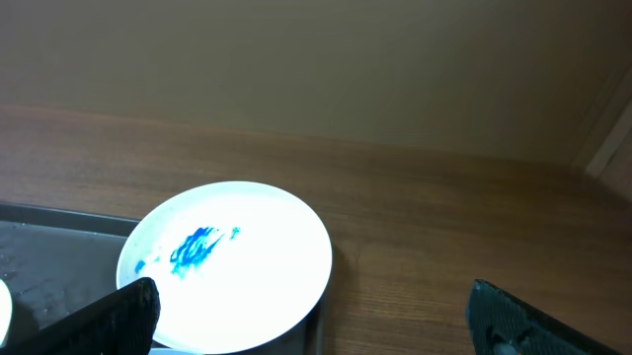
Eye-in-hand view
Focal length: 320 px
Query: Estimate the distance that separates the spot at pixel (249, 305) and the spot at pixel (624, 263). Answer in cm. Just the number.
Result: 45.4
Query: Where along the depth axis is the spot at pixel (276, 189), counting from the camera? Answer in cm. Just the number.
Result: 35.7
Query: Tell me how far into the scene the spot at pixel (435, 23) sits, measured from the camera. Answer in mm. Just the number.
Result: 509
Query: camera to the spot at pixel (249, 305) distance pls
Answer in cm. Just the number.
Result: 26.7
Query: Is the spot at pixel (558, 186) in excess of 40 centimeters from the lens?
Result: yes
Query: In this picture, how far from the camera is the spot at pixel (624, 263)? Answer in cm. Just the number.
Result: 39.1
